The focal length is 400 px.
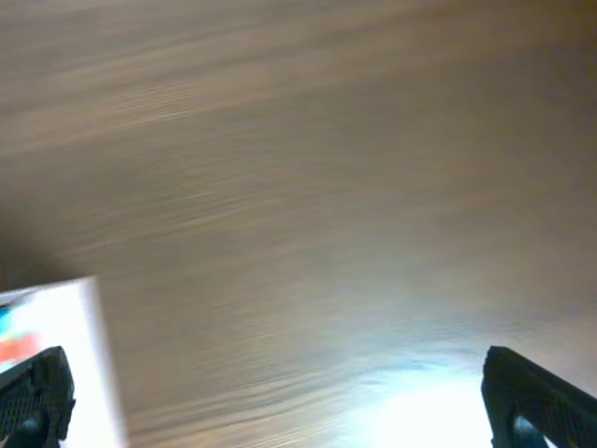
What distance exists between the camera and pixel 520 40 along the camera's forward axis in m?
0.419

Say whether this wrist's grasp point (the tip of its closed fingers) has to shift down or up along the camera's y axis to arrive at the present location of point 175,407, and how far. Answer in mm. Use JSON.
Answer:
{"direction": "down", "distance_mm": 120}

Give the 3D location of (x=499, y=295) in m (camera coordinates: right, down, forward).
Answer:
(0.188, 0.067, 0.394)

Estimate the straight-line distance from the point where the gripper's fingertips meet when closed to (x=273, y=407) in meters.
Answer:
0.281

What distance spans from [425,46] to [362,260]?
8.52 inches

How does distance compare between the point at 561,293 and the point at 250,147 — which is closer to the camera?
the point at 250,147

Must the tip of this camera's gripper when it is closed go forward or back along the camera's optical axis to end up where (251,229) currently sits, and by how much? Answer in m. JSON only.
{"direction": "forward", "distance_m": 0.259}

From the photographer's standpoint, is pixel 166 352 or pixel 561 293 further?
pixel 561 293

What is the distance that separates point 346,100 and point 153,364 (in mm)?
289

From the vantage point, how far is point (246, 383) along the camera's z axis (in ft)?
1.126

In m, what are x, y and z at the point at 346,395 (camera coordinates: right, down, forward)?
(0.041, 0.151, 0.359)

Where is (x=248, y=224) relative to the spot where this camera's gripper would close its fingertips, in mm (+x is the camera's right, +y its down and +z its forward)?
(-37, -34, 258)

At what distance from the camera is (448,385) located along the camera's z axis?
0.378 meters

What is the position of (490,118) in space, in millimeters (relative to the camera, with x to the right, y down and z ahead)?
(186, -102, 406)

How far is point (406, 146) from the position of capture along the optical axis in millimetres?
387

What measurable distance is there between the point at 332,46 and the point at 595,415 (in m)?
0.369

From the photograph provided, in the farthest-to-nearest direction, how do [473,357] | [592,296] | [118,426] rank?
[592,296]
[473,357]
[118,426]

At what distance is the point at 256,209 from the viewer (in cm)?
35.5

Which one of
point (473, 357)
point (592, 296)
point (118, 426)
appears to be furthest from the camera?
point (592, 296)

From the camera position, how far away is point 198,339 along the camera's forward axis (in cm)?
33.8

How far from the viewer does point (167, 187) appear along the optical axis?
1.121 ft

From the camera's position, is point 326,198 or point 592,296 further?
point 592,296

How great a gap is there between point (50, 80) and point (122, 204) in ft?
0.410

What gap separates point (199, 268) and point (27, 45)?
9.57 inches

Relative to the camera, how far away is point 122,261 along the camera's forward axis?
0.330 meters

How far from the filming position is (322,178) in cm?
36.9

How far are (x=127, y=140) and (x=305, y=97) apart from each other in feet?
0.536
